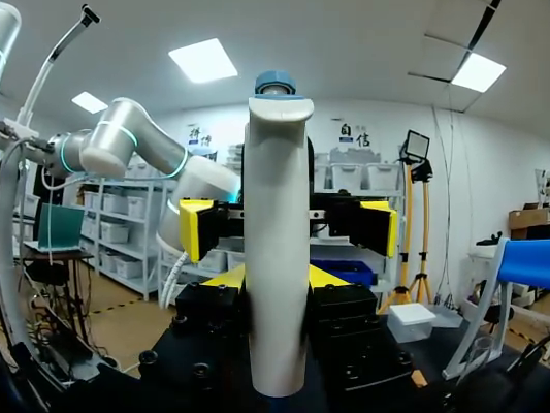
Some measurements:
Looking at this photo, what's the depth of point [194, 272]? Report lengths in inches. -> 78.6 inches
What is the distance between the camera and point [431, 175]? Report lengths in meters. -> 1.596 meters
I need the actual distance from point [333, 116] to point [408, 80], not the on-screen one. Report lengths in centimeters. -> 102.6 centimeters
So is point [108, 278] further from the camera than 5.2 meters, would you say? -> no
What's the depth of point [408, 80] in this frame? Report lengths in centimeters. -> 176.6 centimeters
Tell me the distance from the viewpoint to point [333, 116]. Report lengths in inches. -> 93.8 inches
